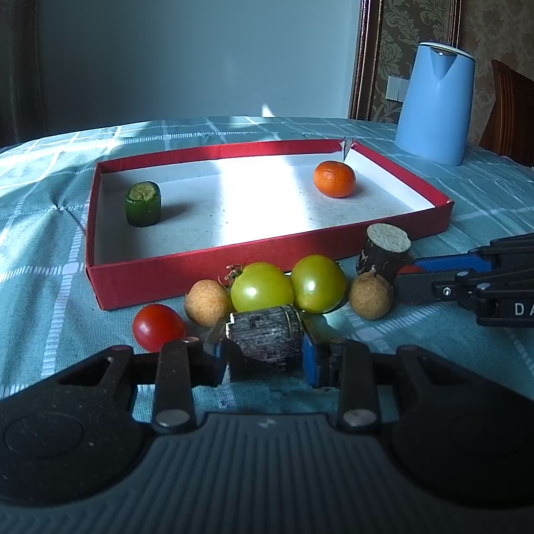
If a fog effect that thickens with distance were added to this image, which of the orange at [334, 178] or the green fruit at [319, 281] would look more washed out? the orange
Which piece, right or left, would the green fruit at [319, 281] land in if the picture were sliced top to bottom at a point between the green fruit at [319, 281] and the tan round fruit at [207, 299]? right
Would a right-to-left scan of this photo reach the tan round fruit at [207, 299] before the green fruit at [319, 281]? no
